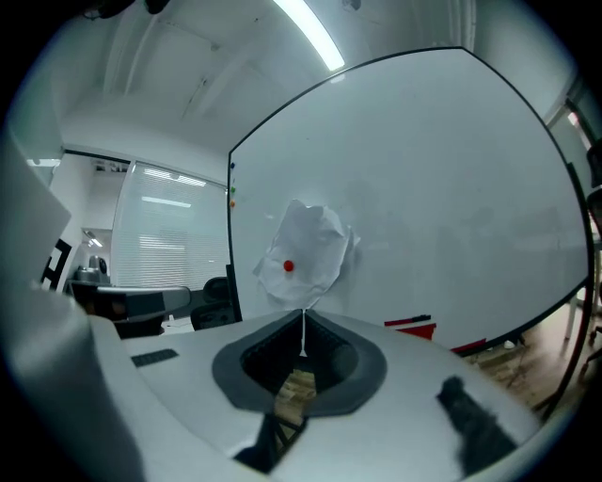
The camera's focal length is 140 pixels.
the point at (345,287) observed depth:
29.5 centimetres
the point at (271,306) observed depth:
40.2 centimetres
the point at (375,307) observed depth:
25.8 centimetres
the point at (223,148) observed depth:
201.5 centimetres
